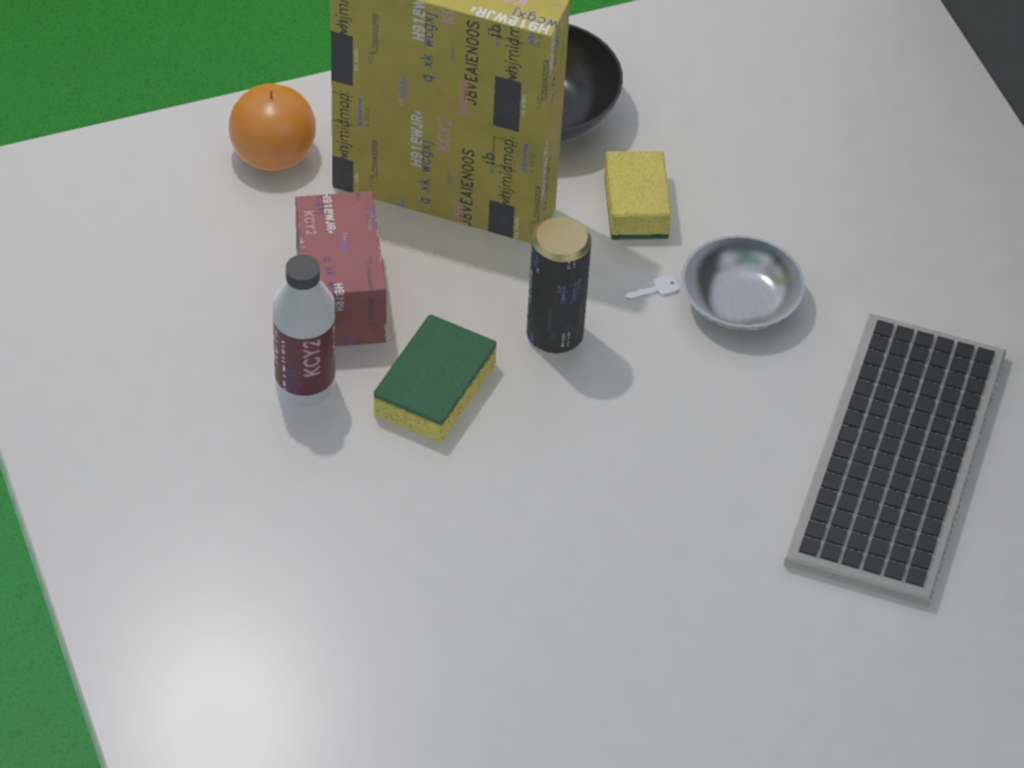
viewer distance to point (426, 34): 275 cm
the key at (659, 287) z-depth: 288 cm
point-to-point distance the bowl at (742, 282)–the box at (346, 261): 38 cm
the sponge at (435, 378) camera depth: 276 cm
distant one of the box at (346, 261), point (294, 18): Point (294, 18)
d(the key at (659, 287), the sponge at (435, 378)): 25 cm
